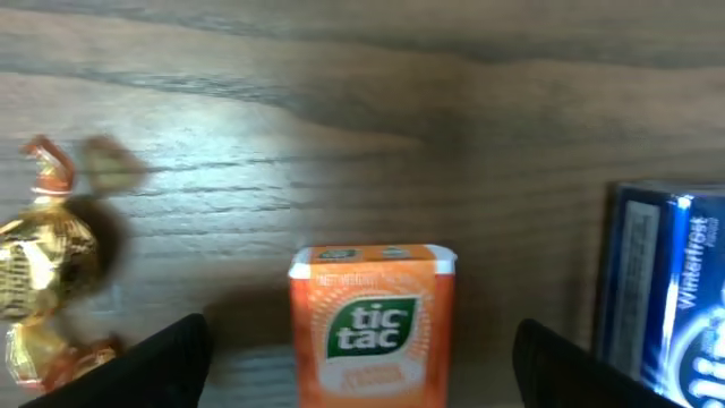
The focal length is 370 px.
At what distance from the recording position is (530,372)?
0.081 metres

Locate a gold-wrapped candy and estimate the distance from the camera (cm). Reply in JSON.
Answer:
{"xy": [42, 282], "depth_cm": 8.2}

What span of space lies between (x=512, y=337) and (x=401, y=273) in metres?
0.050

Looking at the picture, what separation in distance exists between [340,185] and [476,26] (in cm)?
5.4

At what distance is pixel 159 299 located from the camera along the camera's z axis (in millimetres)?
97

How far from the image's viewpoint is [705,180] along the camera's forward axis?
0.351 ft

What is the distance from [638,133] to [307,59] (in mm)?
94

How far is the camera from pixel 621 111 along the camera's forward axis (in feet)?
0.333

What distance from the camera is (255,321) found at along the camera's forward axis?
10.0cm

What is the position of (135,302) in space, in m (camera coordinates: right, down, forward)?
(-0.058, 0.026, 0.096)

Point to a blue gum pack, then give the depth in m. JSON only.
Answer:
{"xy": [668, 300], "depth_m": 0.083}

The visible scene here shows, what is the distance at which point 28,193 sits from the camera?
0.296 ft

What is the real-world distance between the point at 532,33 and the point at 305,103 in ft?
0.205

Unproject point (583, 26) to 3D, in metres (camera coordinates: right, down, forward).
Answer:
(0.061, -0.047, 0.097)

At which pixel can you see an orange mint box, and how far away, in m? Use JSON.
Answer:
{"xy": [374, 323], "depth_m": 0.084}

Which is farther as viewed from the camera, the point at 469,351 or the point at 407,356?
the point at 469,351

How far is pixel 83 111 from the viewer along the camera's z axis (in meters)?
0.088

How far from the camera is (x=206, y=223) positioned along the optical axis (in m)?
0.095
